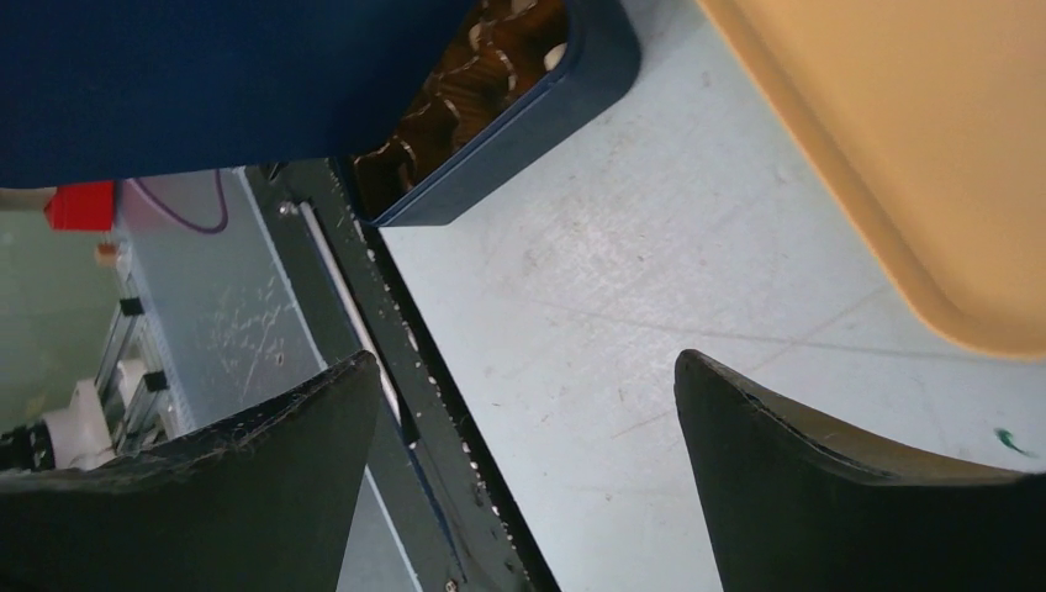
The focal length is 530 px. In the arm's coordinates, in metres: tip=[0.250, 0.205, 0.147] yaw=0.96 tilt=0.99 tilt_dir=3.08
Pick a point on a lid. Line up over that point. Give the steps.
Lid: at (154, 89)
Going straight down, the gripper lands at: (707, 311)
Error right in the picture ≈ -0.157 m
Error up in the picture ≈ 0.097 m
Picture right, in the arm's axes = (cos(yaw), sin(yaw)) = (cos(0.96), sin(0.96)) = (0.574, 0.819)
Picture up, in the arm's axes = (-sin(yaw), cos(yaw)) = (-0.819, 0.574)
Move = error right * picture right + error up * picture up = -0.157 * (0.574, 0.819) + 0.097 * (-0.819, 0.574) = (-0.170, -0.073) m
Target = tip + move = (0.250, 0.205) + (-0.170, -0.073) = (0.080, 0.132) m
Length of the move = sqrt((-0.170)^2 + (-0.073)^2) = 0.185 m
Lined up before moving (within 0.02 m)? 0.185 >= 0.02, so no
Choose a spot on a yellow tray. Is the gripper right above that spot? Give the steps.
Yellow tray: at (902, 80)
Going straight down, the gripper lands at: (707, 311)
Error right in the picture ≈ 0.075 m
Error up in the picture ≈ 0.093 m
Picture right, in the arm's axes = (cos(yaw), sin(yaw)) = (cos(0.96), sin(0.96)) = (0.574, 0.819)
Picture up, in the arm's axes = (-sin(yaw), cos(yaw)) = (-0.819, 0.574)
Move = error right * picture right + error up * picture up = 0.075 * (0.574, 0.819) + 0.093 * (-0.819, 0.574) = (-0.033, 0.115) m
Target = tip + move = (0.250, 0.205) + (-0.033, 0.115) = (0.217, 0.320) m
Length of the move = sqrt((-0.033)^2 + 0.115^2) = 0.120 m
Lined up (within 0.02 m)? 0.120 >= 0.02, so no
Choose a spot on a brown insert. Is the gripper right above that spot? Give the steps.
Brown insert: at (491, 68)
Going straight down, the gripper lands at: (707, 311)
Error right in the picture ≈ -0.104 m
Error up in the picture ≈ 0.127 m
Picture right, in the arm's axes = (cos(yaw), sin(yaw)) = (cos(0.96), sin(0.96)) = (0.574, 0.819)
Picture up, in the arm's axes = (-sin(yaw), cos(yaw)) = (-0.819, 0.574)
Move = error right * picture right + error up * picture up = -0.104 * (0.574, 0.819) + 0.127 * (-0.819, 0.574) = (-0.164, -0.012) m
Target = tip + move = (0.250, 0.205) + (-0.164, -0.012) = (0.086, 0.193) m
Length of the move = sqrt((-0.164)^2 + (-0.012)^2) = 0.164 m
Lined up (within 0.02 m)? 0.164 >= 0.02, so no
